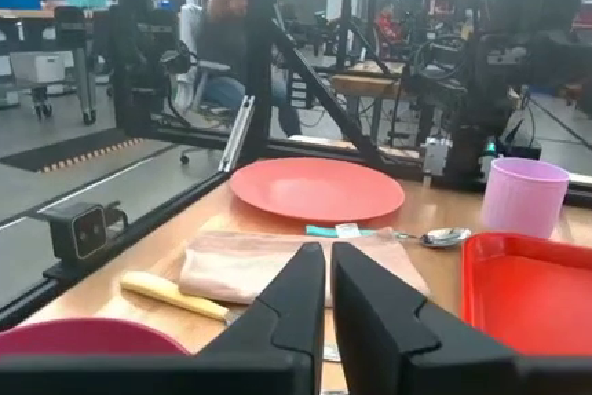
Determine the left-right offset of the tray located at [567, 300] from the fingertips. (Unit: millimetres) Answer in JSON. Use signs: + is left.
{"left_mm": -264}
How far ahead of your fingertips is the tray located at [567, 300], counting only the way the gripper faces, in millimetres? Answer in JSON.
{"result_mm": 273}
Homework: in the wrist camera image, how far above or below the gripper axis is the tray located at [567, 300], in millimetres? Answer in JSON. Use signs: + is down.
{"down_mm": 188}
